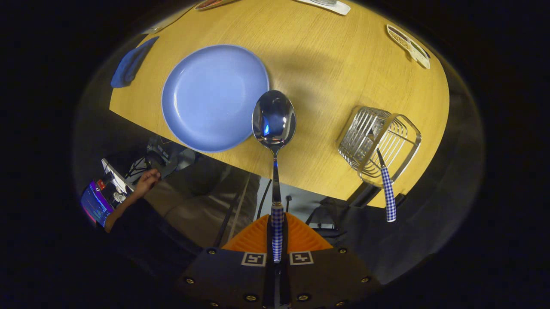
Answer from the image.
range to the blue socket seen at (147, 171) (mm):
Not found.
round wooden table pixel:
(335, 64)
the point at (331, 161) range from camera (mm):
264
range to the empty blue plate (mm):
199
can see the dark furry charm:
No.
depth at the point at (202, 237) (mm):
211
